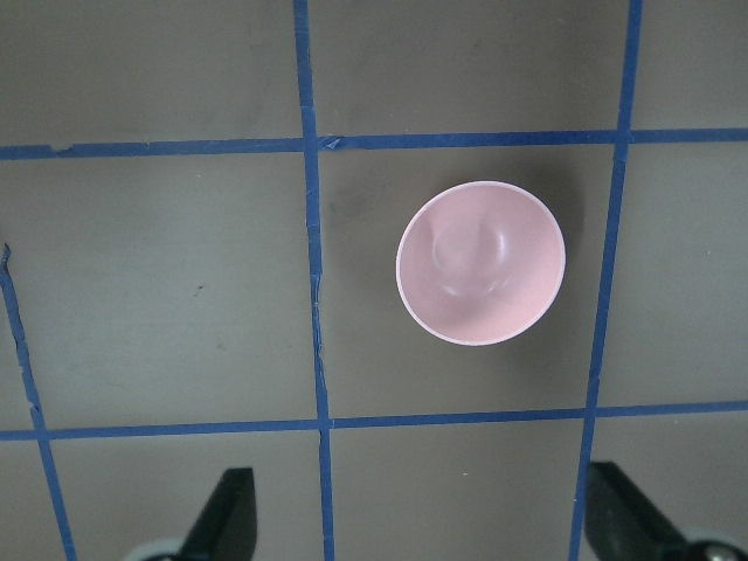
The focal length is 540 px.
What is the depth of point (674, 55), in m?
0.392
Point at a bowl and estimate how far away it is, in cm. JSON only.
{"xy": [482, 256], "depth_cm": 42.8}
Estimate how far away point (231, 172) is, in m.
0.405
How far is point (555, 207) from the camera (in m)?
0.425
